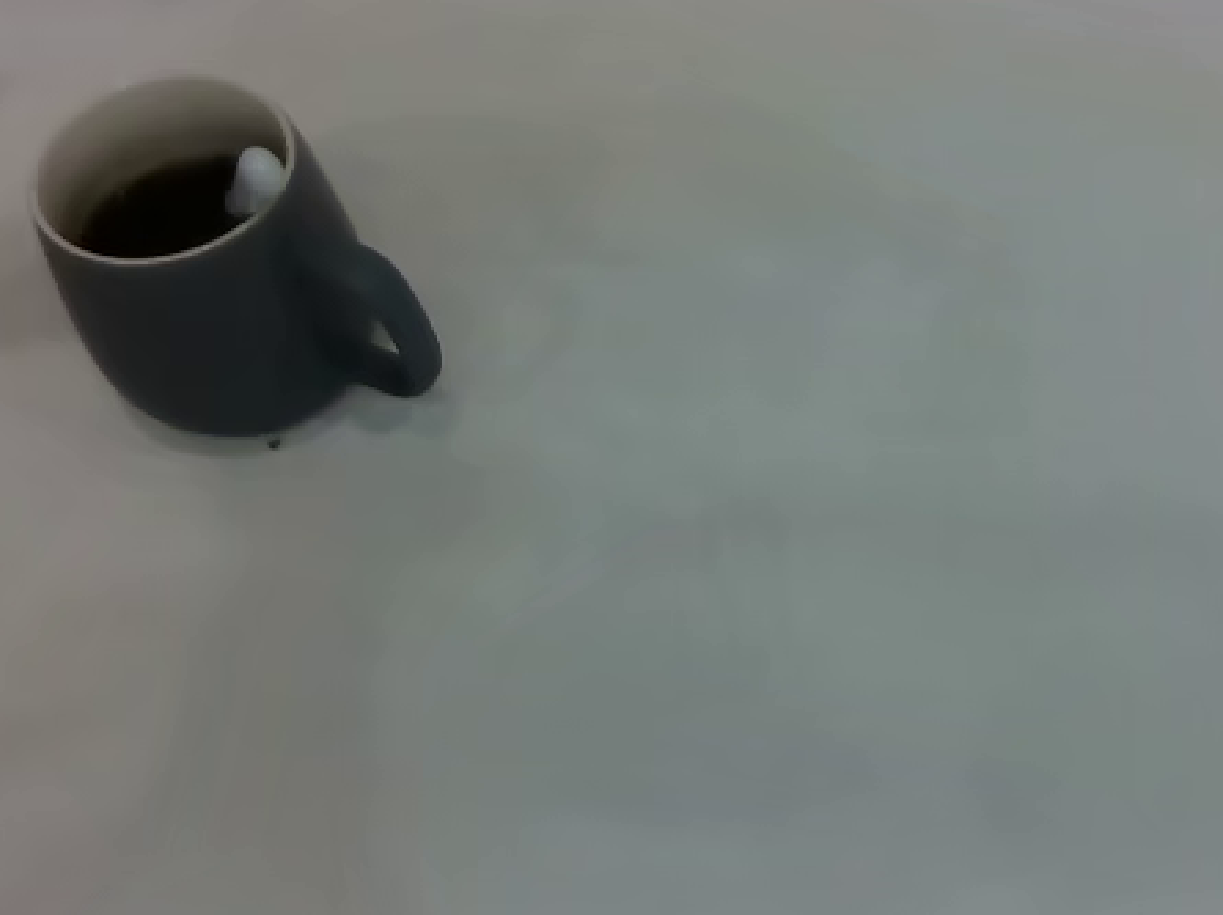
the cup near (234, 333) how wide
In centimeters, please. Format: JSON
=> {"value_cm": 9.4}
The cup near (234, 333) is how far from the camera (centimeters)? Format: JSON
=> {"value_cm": 52.9}
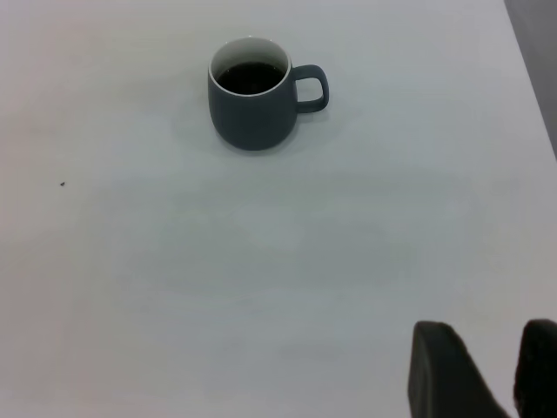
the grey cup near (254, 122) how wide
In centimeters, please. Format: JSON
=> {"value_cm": 10.5}
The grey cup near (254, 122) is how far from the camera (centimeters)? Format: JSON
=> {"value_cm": 54.0}
